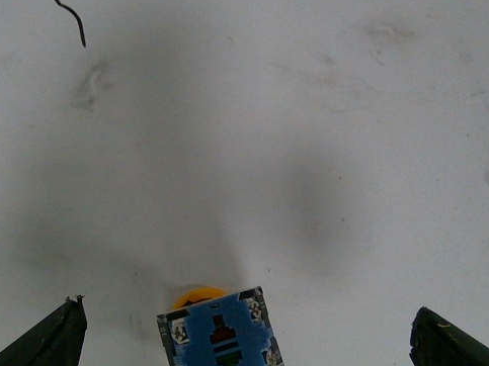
<question>What's the z-distance of the button @ <223, 347> from the camera?
Options: 397 mm | 67 mm | 121 mm | 220 mm</question>
<answer>121 mm</answer>
<question>How far must the end effector travel sideways and vertically to aim directly at the button @ <223, 347>?
Options: left by 4 mm, down by 25 mm | left by 4 mm, up by 25 mm</question>
<answer>left by 4 mm, down by 25 mm</answer>
